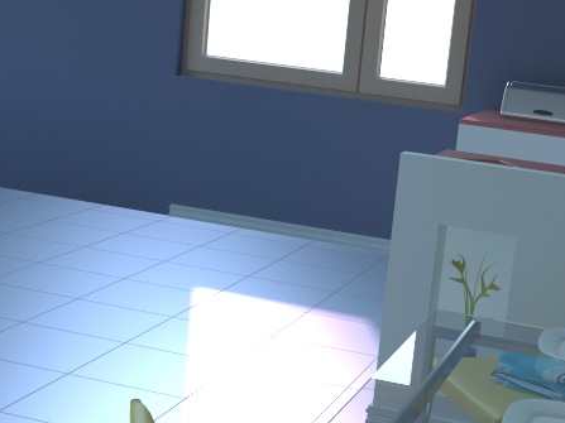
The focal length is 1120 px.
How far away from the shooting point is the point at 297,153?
5.50 meters

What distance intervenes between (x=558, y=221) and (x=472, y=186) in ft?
0.81

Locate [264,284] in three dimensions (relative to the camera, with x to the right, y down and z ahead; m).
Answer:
(-0.07, 0.30, 4.64)

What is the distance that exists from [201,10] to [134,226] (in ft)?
3.67

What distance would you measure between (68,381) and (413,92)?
99.2 inches

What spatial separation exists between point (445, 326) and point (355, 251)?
3174 millimetres

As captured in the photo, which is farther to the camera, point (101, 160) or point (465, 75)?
point (101, 160)

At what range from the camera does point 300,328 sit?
408 cm

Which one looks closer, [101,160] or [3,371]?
[3,371]

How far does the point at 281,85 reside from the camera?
5.55 m

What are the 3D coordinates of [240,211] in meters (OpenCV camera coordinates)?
(-0.21, 0.00, 5.66)

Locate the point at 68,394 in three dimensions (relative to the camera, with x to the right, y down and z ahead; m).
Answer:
(-0.61, 0.53, 3.28)

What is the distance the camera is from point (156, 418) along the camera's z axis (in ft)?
10.3

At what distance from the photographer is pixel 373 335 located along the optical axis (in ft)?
13.4

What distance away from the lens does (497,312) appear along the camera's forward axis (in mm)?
3378

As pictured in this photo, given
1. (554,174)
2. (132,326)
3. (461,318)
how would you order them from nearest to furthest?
(461,318), (554,174), (132,326)

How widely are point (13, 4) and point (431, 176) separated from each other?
3551mm

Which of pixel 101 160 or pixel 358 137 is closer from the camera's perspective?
pixel 358 137

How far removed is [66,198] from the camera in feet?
19.6

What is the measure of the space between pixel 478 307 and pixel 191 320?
3.79ft

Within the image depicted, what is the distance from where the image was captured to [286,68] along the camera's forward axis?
217 inches

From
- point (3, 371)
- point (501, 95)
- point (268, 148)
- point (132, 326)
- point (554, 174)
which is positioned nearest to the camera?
point (554, 174)
